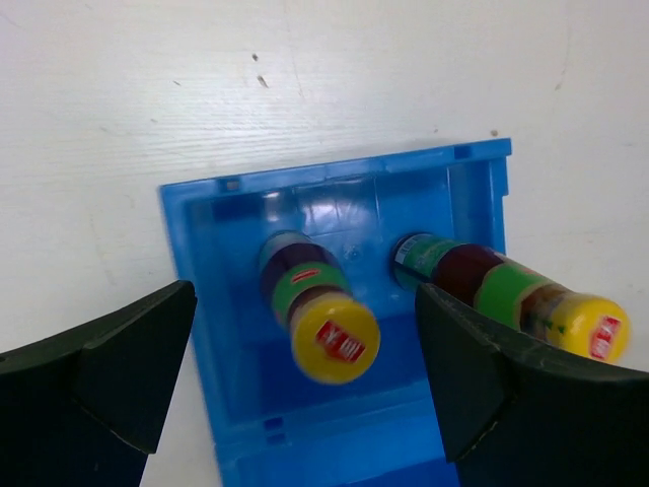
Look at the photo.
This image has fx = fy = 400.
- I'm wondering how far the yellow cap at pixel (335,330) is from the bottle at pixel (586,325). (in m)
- I'd say 0.108 meters.
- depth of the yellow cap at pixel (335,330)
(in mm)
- It's about 146 millimeters away.
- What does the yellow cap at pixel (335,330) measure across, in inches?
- About 1.3 inches.
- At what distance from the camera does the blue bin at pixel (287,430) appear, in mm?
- Maybe 237 millimeters.
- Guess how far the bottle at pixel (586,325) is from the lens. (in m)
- That's 0.164 meters.
